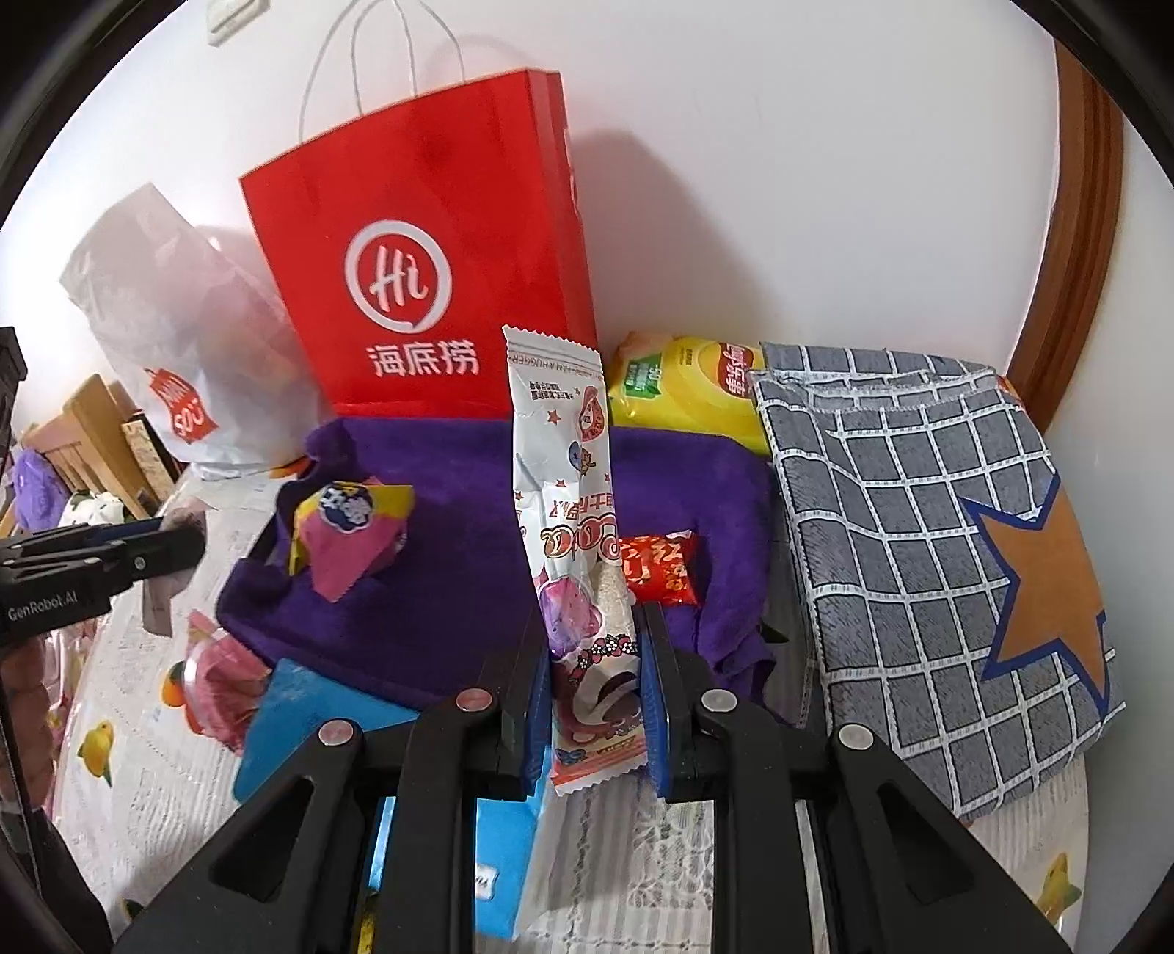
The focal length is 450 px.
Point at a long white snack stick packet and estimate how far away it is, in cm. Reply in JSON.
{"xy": [569, 514], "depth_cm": 9.7}
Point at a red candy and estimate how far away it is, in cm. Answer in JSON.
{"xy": [657, 569], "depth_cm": 24.0}
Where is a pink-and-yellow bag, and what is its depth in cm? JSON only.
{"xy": [349, 533], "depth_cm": 23.2}
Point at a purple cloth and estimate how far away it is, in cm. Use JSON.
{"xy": [441, 470], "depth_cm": 33.7}
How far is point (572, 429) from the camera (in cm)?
9.9
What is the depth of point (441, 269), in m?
0.24
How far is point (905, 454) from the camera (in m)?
0.27
